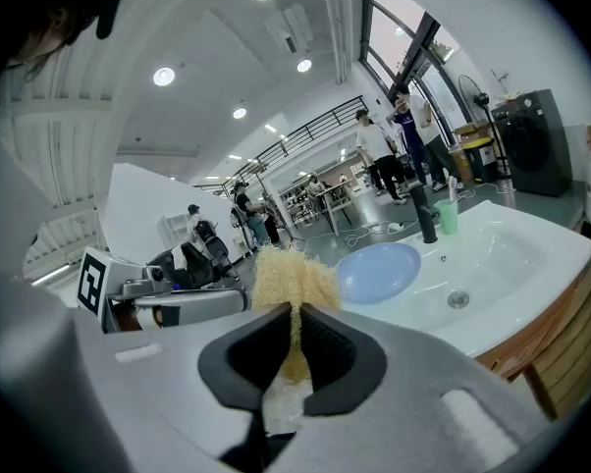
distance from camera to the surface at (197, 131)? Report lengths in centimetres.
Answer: roughly 447.8 centimetres
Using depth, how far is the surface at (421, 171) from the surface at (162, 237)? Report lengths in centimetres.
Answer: roughly 537.0 centimetres
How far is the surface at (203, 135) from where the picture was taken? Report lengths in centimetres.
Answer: roughly 482.0 centimetres
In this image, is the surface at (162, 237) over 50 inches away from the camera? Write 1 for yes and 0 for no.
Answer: 1
